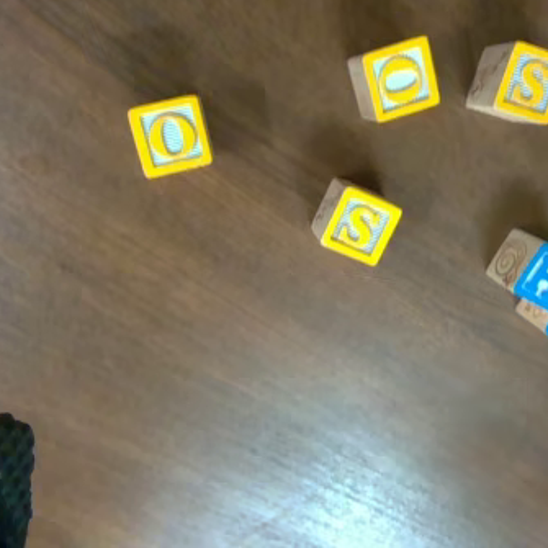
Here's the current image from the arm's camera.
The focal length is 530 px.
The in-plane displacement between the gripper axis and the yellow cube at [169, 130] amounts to 5 cm left and 2 cm up.
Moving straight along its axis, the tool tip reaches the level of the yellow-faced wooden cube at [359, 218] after 16 cm.
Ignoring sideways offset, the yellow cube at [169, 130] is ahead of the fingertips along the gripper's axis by 16 cm.
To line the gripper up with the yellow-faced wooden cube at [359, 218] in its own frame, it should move 3 cm right and 2 cm down.
